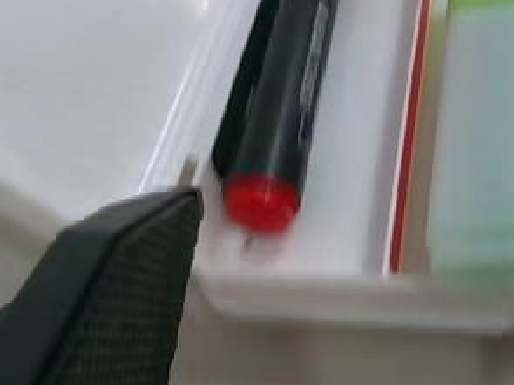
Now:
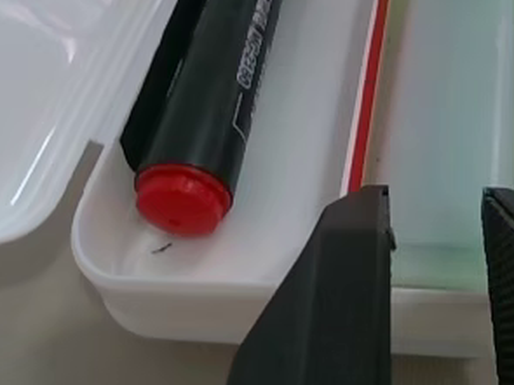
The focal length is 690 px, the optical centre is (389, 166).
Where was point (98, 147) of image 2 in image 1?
[195, 160]
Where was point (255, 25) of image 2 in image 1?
[312, 53]
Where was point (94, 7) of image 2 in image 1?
[181, 43]
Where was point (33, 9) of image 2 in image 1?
[136, 50]
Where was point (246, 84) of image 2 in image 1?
[307, 103]
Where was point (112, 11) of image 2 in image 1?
[194, 45]
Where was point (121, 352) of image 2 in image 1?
[214, 326]
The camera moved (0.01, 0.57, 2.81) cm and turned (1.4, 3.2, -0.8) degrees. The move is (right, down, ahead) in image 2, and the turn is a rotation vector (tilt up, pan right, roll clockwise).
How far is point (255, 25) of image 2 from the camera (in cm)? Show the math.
Match in image 1: (312, 53)
Lens distortion: small
With the camera's turn undone = (312, 53) rotated by (-1.4, -3.2, 0.8) degrees = (275, 68)
Shift in y = 68 - 25 = 43 px
Pixels from centre = 68 - 166 = -98 px
Depth = (focal length * move down - pixels from centre * move ahead) / shift = (690 * 0.57 - (-98) * 2.81) / 43 = (393.3 - (-275.38)) / 43 = 668.68 / 43 = 15.6 cm
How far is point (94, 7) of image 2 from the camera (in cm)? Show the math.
Match in image 1: (181, 43)
Lens distortion: small
With the camera's turn undone = (181, 43) rotated by (-1.4, -3.2, 0.8) degrees = (141, 55)
Shift in y = 55 - 7 = 48 px
Pixels from centre = 55 - 166 = -111 px
Depth = (focal length * move down - pixels from centre * move ahead) / shift = (690 * 0.57 - (-111) * 2.81) / 48 = (393.3 - (-311.91)) / 48 = 705.21 / 48 = 14.7 cm
